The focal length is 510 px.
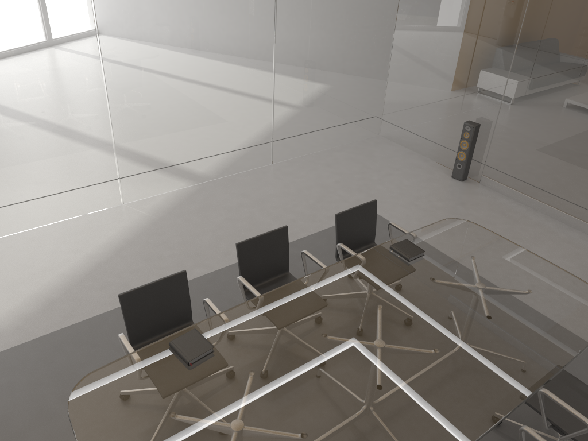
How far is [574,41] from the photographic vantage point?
480cm

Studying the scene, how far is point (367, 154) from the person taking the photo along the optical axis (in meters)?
6.67

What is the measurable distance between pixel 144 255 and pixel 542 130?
4181mm

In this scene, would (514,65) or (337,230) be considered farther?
(514,65)

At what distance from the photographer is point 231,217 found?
17.0 ft

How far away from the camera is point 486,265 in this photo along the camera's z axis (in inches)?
135

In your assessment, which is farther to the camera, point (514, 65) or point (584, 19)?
point (514, 65)

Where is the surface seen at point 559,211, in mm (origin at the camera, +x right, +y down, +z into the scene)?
(2810, -94, 5388)

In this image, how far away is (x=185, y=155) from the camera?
18.0ft

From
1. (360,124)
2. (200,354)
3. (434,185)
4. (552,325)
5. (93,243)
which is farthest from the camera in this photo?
(360,124)

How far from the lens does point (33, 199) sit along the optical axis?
186 inches

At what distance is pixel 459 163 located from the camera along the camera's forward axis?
6056mm

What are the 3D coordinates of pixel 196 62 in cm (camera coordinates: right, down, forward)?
(-98, -157, 508)

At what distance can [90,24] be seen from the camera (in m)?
4.34

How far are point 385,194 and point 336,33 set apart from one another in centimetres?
200

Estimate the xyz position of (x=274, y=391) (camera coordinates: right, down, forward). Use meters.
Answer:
(-0.09, 0.83, 2.46)

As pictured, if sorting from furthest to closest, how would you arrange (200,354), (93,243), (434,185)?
(434,185) > (93,243) > (200,354)

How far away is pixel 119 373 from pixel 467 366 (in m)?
1.77

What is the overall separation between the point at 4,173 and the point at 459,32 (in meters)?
4.91

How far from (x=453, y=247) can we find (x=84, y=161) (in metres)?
3.44

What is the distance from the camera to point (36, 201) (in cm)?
474

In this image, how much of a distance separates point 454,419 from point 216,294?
2.27 metres

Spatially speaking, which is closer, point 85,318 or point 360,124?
point 85,318
